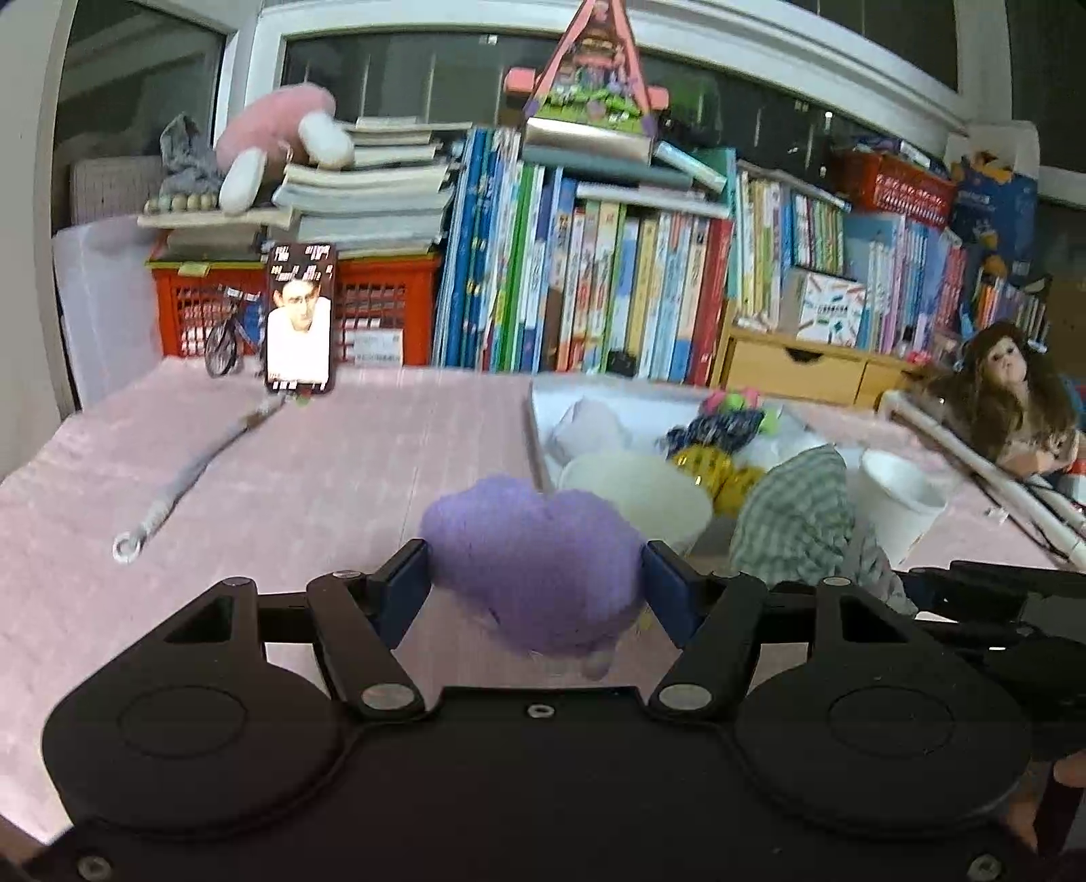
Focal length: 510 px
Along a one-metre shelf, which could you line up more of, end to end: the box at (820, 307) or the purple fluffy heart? The purple fluffy heart.
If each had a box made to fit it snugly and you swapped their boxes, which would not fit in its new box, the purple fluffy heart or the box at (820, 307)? The box.
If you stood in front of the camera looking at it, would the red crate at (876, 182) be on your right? No.
